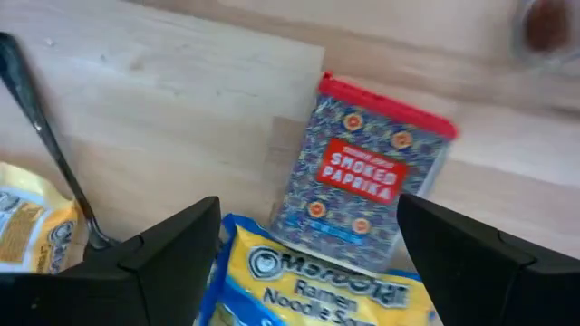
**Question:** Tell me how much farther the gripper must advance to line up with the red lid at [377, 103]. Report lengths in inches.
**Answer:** 1.0 inches.

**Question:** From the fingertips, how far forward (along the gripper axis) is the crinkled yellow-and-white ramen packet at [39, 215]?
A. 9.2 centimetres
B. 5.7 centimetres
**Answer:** B

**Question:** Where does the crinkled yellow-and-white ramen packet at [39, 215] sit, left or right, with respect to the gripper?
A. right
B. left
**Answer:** B

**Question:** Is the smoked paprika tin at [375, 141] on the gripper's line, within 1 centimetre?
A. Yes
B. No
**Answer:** B

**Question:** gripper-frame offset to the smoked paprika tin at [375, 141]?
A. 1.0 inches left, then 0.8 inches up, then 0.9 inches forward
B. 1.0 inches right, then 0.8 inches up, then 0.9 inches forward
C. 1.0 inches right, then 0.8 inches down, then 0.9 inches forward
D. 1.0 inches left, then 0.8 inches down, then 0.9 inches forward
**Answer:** B

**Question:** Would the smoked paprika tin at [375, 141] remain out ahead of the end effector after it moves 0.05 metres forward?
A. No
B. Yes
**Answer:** A

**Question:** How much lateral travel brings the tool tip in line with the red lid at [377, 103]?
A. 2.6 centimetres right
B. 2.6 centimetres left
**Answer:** A

